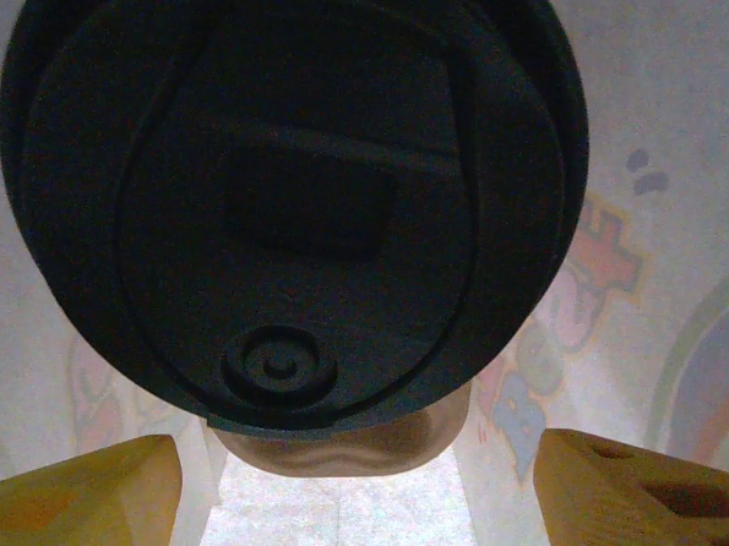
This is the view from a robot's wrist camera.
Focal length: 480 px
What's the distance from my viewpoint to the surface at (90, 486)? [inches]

2.7 inches

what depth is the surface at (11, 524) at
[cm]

6.7 centimetres

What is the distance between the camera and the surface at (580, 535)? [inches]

3.0 inches

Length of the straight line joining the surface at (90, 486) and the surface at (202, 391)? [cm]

2.1 centimetres

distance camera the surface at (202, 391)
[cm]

7.9 centimetres

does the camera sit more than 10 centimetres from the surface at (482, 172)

no

